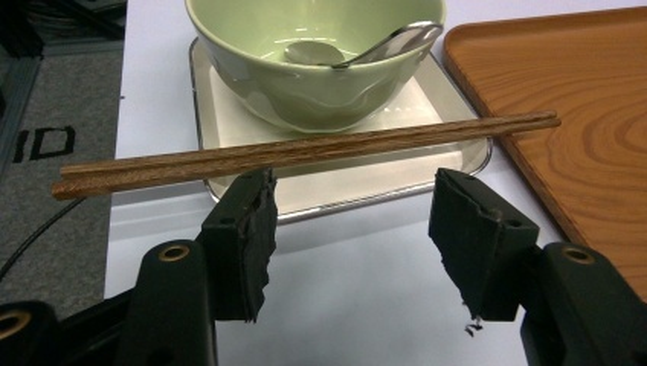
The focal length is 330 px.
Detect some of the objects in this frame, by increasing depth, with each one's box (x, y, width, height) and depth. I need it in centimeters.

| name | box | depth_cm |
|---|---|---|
| metal spoon | [284, 21, 159, 48] | 13.6 |
| wooden chopstick | [52, 111, 508, 89] | 13.6 |
| white rectangular tray | [189, 41, 302, 182] | 17.0 |
| brown wooden tray | [444, 8, 203, 292] | 19.1 |
| light green bowl | [186, 0, 260, 133] | 19.6 |

